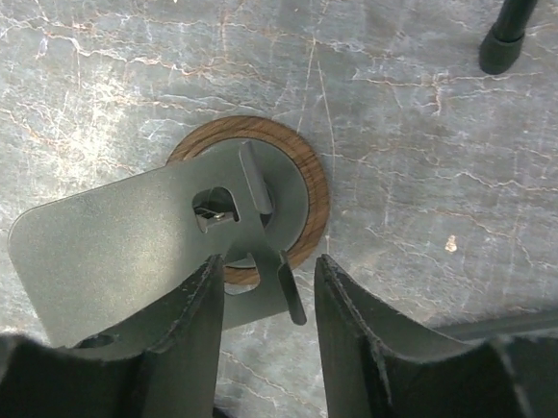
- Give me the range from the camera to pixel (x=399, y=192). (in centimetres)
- ~23.3 centimetres
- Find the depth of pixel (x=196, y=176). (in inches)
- ~5.9 inches
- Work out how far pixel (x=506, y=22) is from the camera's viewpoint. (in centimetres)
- ~18.6 centimetres
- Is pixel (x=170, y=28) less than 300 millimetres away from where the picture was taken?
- Yes
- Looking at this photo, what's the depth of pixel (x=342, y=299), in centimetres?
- ~10.0 centimetres
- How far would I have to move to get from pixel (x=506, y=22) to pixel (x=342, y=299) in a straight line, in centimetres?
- ~16.1 centimetres
